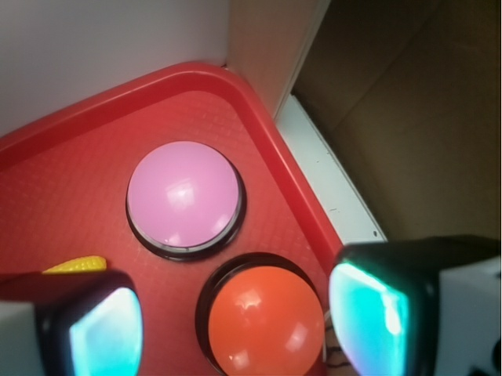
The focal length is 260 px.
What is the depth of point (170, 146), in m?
0.171
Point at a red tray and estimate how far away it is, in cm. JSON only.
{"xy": [70, 126], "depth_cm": 19.7}
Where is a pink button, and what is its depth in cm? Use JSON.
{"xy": [183, 196], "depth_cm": 16.1}
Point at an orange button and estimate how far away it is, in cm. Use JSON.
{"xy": [264, 321], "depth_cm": 14.7}
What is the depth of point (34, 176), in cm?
19.1
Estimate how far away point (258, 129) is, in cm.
20.5
